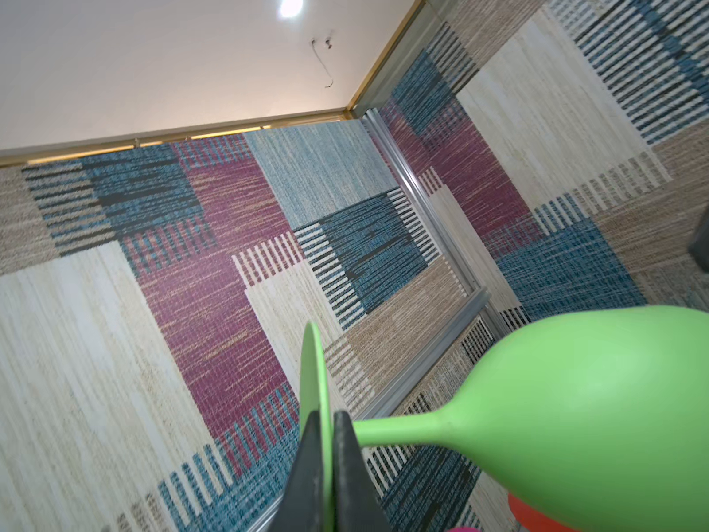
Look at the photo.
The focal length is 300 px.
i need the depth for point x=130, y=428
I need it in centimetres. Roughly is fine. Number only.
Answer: 36
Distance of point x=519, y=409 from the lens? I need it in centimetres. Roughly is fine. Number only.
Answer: 11
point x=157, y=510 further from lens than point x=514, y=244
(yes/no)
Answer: no
